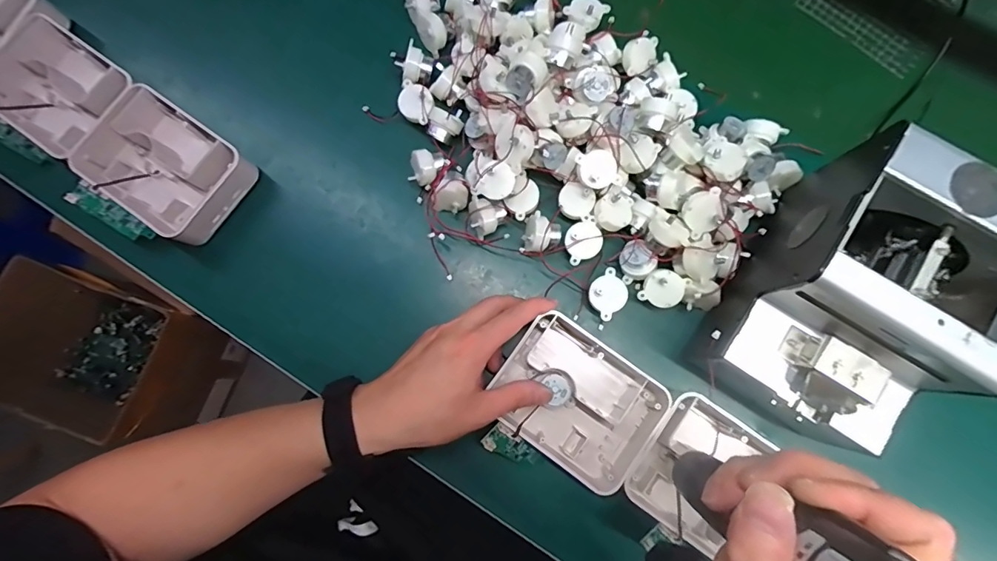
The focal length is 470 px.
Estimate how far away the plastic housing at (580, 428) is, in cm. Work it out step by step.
Endpoints: (509, 353), (646, 446)
True span ≈ 13.9 cm
Span in pixels = √((646 - 509)² + (446 - 353)²) = 166 px
Depth = focal length × true span / span in pixels = 470 × 13.9 / 166 = 39.4 cm
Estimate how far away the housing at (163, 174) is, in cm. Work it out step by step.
Endpoints: (100, 120), (228, 215)
True span ≈ 14.7 cm
Span in pixels = √((228 - 100)² + (215 - 120)²) = 159 px
Depth = focal length × true span / span in pixels = 470 × 14.7 / 159 = 43.5 cm
